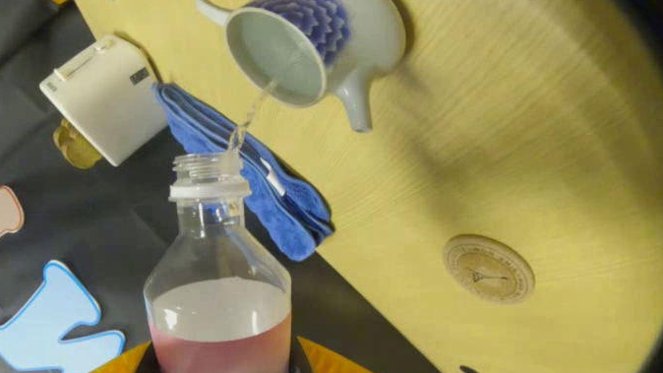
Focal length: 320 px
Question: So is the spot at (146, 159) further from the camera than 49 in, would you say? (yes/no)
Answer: no

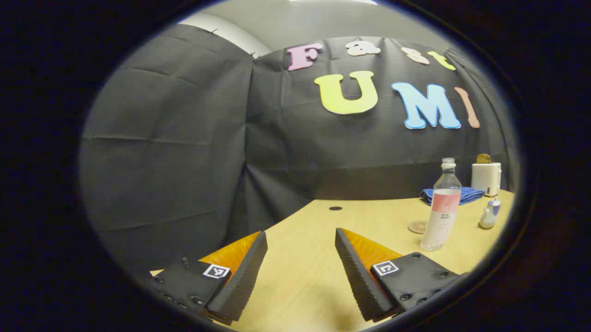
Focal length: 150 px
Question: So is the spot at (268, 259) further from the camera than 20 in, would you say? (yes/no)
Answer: no

